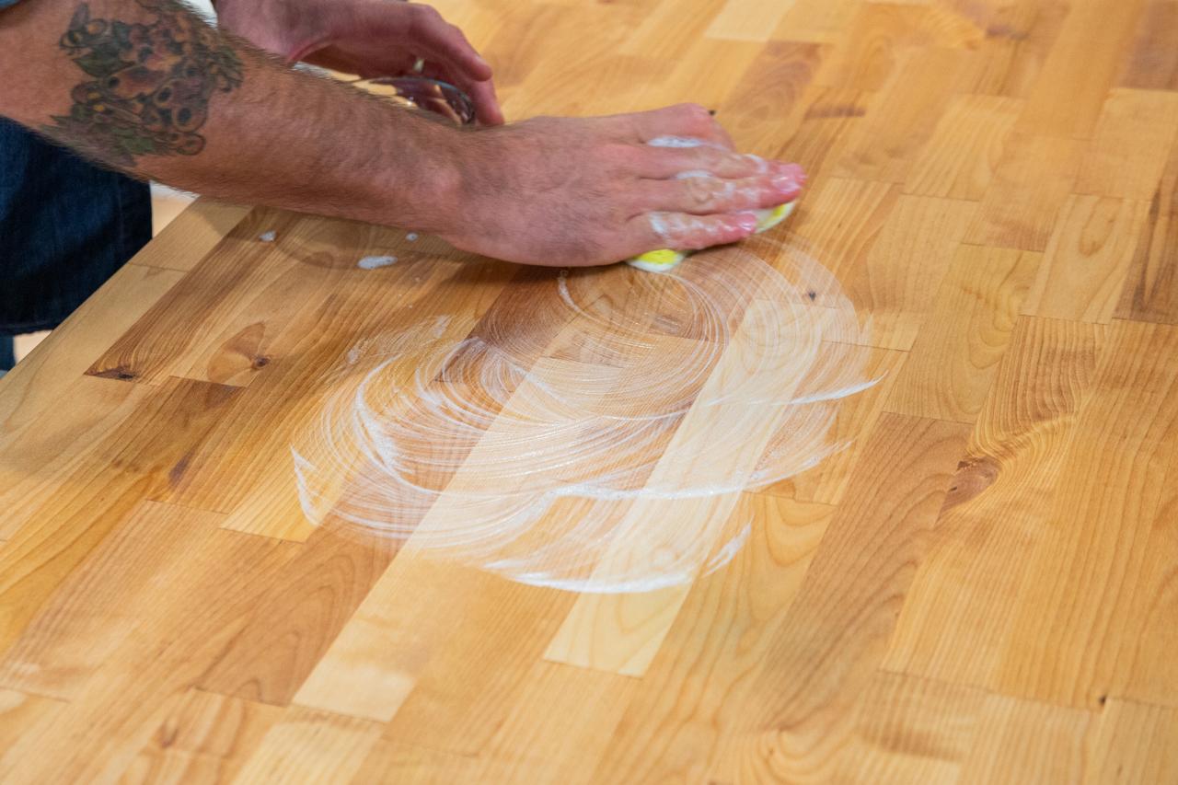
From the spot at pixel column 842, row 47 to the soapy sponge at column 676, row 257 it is 9.6 inches.
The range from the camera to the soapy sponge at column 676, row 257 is 38.6 inches.
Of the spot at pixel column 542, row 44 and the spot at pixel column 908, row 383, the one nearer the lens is the spot at pixel column 908, row 383.
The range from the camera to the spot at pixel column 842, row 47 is 45.3 inches.
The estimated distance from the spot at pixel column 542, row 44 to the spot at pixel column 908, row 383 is 16.6 inches.
